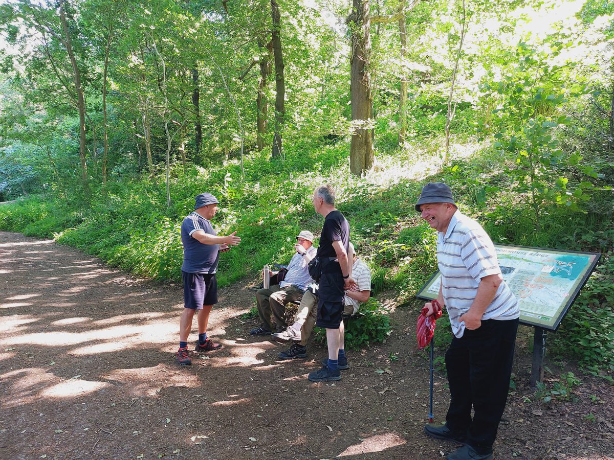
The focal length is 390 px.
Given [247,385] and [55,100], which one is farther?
[55,100]

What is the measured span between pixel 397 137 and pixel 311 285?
12.4 metres

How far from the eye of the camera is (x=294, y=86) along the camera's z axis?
57.2 ft

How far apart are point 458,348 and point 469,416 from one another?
1.88 feet

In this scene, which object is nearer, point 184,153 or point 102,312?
point 102,312

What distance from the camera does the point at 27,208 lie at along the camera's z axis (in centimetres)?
2314

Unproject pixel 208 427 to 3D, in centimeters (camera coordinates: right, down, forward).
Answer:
(-85, 169, 334)

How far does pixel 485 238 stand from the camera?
2492mm

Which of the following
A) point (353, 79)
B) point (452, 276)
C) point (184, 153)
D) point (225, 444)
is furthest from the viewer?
point (184, 153)

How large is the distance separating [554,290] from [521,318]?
0.39m

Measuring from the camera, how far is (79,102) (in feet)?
60.1

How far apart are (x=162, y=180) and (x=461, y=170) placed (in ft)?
49.3

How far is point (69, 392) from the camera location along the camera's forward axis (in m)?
3.81

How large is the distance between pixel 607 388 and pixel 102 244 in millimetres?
12594

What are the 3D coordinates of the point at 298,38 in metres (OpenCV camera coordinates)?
(-0.35, -7.49, 15.20)

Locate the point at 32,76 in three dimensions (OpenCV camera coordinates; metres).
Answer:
(-14.33, -8.03, 20.31)

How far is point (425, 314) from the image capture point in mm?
3166

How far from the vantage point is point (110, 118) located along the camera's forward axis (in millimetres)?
25141

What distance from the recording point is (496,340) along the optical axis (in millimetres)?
2535

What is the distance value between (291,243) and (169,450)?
5124 mm

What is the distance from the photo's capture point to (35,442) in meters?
3.06

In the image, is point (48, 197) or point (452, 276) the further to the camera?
point (48, 197)

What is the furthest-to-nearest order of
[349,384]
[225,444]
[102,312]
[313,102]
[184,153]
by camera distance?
[184,153]
[313,102]
[102,312]
[349,384]
[225,444]
